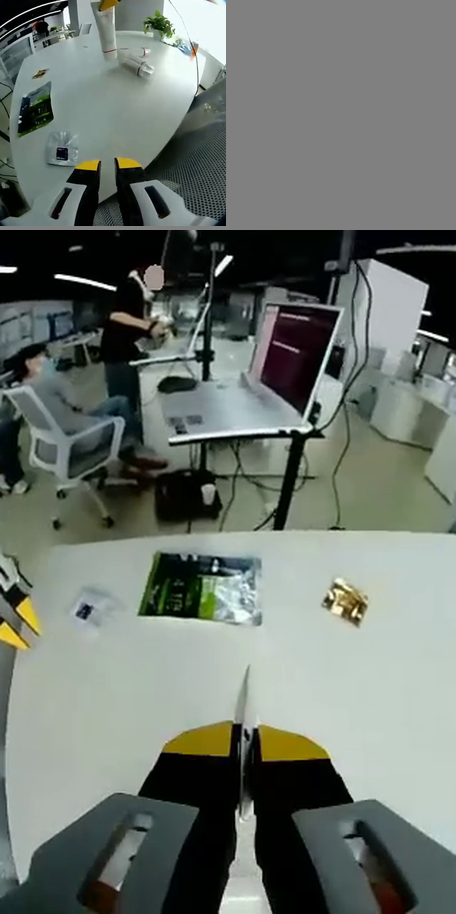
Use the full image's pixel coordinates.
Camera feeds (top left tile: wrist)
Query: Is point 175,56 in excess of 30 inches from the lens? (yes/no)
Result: No.
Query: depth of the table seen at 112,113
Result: Close to 7.8 inches.
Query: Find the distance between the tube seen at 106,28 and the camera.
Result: The tube seen at 106,28 sits about 7.4 inches away.
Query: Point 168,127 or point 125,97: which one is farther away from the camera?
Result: Looks like point 125,97.
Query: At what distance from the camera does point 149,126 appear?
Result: Around 7.2 inches.
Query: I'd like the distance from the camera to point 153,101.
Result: Maybe 8.8 inches.
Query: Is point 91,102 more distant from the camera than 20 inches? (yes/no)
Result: No.
